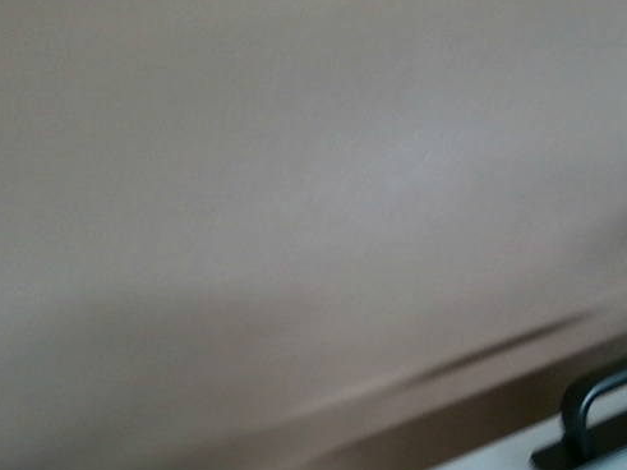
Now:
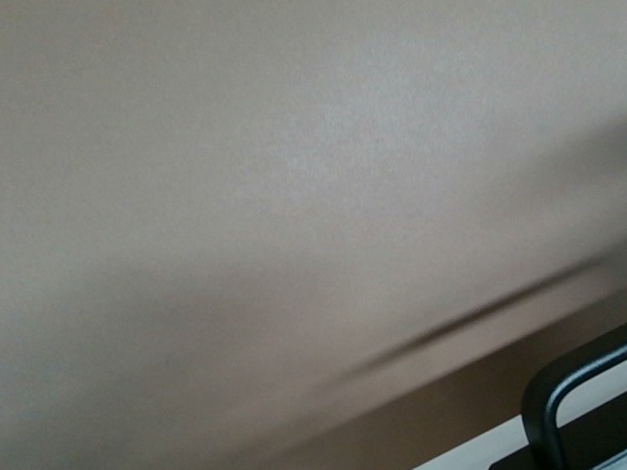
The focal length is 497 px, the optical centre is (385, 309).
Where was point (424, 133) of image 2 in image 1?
[467, 201]
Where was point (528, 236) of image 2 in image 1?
[545, 290]
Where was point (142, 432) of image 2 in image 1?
[219, 436]
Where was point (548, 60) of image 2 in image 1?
[568, 149]
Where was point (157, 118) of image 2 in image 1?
[260, 177]
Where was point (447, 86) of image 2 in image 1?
[488, 165]
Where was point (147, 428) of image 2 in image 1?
[224, 433]
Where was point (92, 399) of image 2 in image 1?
[182, 404]
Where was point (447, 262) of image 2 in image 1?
[479, 307]
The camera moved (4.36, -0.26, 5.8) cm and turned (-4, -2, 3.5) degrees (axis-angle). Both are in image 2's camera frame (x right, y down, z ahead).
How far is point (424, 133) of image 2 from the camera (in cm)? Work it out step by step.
Match in image 1: (467, 201)
Lens distortion: small
Corrected for the turn = (467, 201) rotated by (4, 2, -3.5) degrees = (479, 158)
Shift in x = 479 - 424 = 55 px
Pixels from centre = 479 - 385 = 94 px
Depth = (focal length * move right - pixels from centre * move ahead) / shift = (497 * 4.36 - 94 * 5.8) / 55 = (2166.92 - 545.2) / 55 = 1621.72 / 55 = 29.5 cm
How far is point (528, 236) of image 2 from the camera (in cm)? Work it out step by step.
Match in image 1: (545, 290)
Lens distortion: small
Corrected for the turn = (545, 290) rotated by (4, 2, -3.5) degrees = (563, 244)
Shift in x = 563 - 528 = 35 px
Pixels from centre = 563 - 385 = 178 px
Depth = (focal length * move right - pixels from centre * move ahead) / shift = (497 * 4.36 - 178 * 5.8) / 35 = (2166.92 - 1032.4) / 35 = 1134.52 / 35 = 32.4 cm
